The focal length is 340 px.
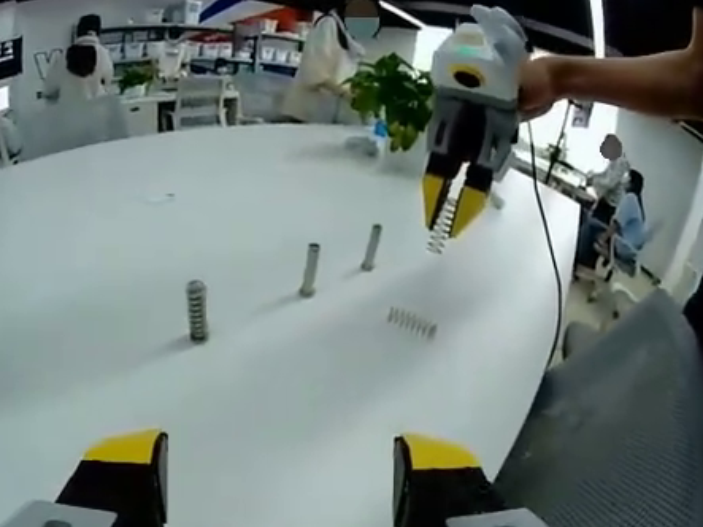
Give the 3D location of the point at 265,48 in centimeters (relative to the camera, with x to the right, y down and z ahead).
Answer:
(-121.3, -355.6, 455.7)

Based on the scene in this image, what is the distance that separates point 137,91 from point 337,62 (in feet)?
8.20

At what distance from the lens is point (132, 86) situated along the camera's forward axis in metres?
2.56

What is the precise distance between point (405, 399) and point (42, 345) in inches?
12.82

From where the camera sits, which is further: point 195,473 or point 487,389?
point 487,389

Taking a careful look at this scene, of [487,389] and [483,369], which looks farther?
[483,369]

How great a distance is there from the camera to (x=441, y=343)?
13.05 inches

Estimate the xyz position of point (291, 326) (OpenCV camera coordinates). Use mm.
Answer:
(-56, 58, 305)

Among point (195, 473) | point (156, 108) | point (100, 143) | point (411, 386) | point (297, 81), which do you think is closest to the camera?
point (195, 473)

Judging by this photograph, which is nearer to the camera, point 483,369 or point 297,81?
point 483,369

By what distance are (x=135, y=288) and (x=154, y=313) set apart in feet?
0.16

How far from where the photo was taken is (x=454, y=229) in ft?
0.93

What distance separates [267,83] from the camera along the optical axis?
2.70m

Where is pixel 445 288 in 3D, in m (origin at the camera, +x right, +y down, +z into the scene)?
(0.123, 0.030, 0.426)

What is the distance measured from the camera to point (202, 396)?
0.21m

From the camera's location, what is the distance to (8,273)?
9.75 inches

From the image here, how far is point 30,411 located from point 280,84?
10.650 feet

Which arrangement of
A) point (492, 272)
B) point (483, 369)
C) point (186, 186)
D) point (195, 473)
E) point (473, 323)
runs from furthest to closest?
point (186, 186)
point (492, 272)
point (473, 323)
point (483, 369)
point (195, 473)

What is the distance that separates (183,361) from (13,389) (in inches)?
6.23

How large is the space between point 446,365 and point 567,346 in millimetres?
849

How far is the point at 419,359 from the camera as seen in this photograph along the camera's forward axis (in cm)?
30.4

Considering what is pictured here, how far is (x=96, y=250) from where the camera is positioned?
0.33 metres

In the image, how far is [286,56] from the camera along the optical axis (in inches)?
187.48
